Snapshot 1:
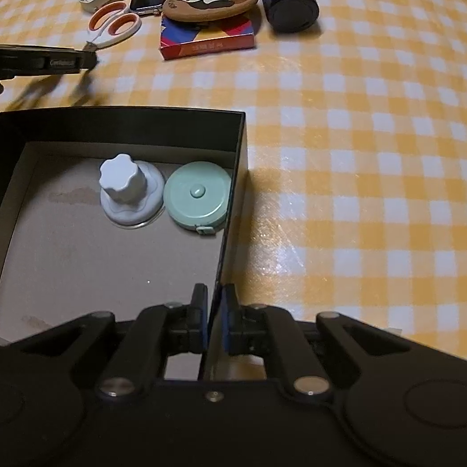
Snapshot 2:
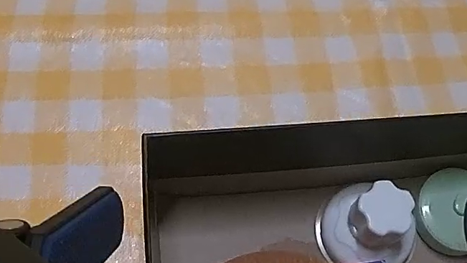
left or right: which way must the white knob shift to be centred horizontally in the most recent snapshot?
left
